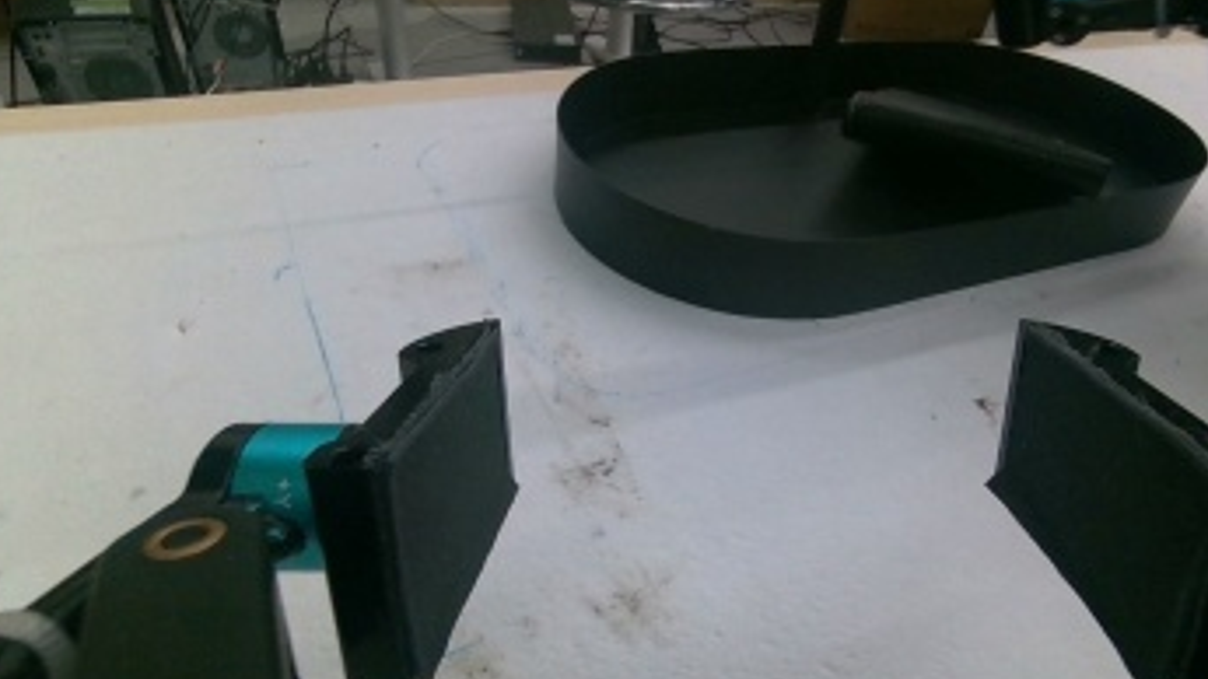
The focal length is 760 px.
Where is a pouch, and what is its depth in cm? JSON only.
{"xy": [978, 138], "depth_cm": 31.6}
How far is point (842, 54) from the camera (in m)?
0.370
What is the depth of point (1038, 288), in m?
0.282
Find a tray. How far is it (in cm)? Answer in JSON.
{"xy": [789, 260], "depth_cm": 23.5}
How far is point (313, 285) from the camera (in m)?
0.233
